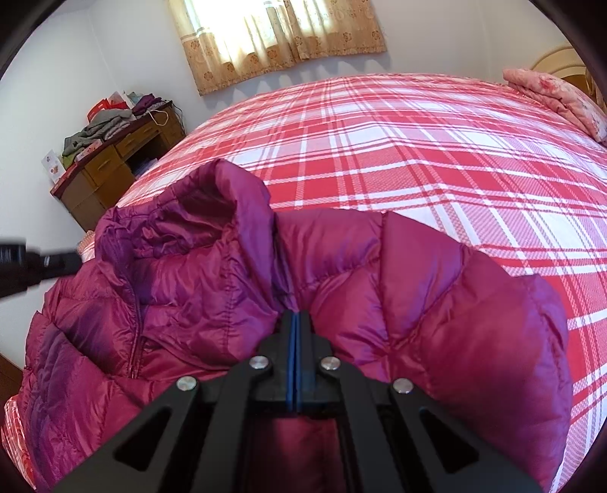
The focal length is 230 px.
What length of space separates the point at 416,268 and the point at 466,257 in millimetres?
27

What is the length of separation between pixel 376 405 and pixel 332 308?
0.055m

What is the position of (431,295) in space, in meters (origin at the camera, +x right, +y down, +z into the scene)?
(0.060, 0.017, 0.089)

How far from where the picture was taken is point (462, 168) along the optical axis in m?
0.167

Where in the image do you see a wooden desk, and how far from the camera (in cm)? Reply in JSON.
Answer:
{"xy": [114, 171], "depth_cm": 105.9}

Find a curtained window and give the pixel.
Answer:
[273, 38]

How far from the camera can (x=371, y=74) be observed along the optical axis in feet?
2.313

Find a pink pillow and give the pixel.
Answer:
(558, 99)

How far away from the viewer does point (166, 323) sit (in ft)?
0.421

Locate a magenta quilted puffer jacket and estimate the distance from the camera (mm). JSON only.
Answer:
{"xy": [417, 303], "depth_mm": 90}

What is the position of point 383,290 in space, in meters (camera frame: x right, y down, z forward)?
(0.040, 0.015, 0.101)

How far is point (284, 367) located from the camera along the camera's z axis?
0.077 m

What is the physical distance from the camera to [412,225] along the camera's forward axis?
4.48 inches

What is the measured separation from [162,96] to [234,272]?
2316 millimetres

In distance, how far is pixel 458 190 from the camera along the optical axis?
150 millimetres

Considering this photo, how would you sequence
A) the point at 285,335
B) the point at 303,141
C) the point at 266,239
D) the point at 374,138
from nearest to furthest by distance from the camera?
the point at 285,335 < the point at 266,239 < the point at 374,138 < the point at 303,141

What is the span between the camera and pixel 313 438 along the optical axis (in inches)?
2.73

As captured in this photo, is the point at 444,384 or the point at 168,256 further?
the point at 168,256

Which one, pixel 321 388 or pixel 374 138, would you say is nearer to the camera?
pixel 321 388

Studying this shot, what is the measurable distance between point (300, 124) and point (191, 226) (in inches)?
11.12

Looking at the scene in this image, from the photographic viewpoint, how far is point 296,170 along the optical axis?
0.761 ft
